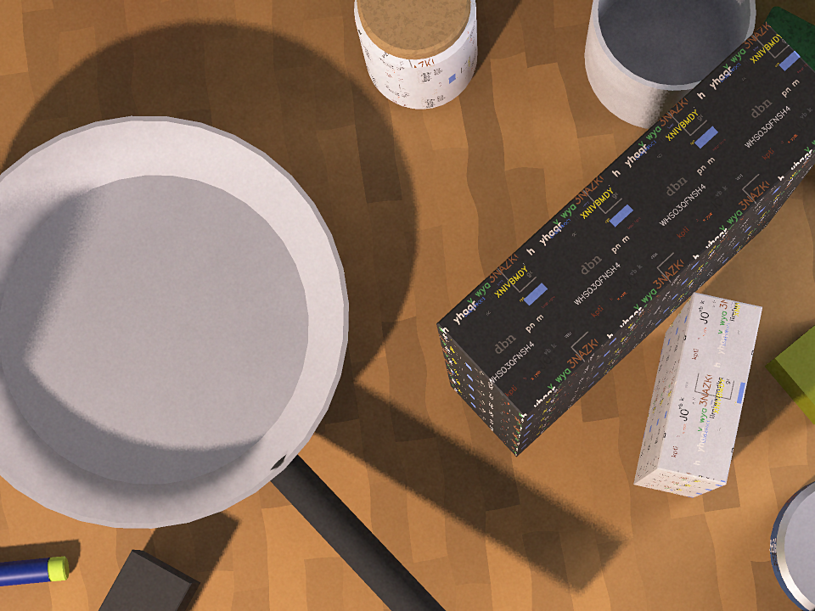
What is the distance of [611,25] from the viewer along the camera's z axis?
1.201 meters

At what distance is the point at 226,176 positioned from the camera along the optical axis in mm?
1187

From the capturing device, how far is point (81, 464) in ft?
3.869

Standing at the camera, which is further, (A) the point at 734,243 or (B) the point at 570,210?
(A) the point at 734,243

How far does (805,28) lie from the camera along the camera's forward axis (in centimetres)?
116.6

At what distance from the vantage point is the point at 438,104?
1194mm

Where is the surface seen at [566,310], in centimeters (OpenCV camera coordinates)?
(7.1, 0.2, 88.7)

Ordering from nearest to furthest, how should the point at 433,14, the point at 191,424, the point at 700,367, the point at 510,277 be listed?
the point at 510,277, the point at 700,367, the point at 433,14, the point at 191,424

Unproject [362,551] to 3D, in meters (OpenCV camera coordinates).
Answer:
(-0.025, 0.137, 1.113)

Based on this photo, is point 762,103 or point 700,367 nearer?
point 762,103

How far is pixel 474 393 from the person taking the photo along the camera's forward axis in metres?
1.039

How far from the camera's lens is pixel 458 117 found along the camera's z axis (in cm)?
120.2

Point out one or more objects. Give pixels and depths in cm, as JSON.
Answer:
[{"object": "pan", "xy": [171, 334], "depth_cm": 118.7}]

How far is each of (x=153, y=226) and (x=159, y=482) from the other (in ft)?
0.504

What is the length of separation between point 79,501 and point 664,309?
0.354m

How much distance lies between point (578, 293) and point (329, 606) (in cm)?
35.4

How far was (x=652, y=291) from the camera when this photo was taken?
0.886 metres

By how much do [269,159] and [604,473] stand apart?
26.8 cm
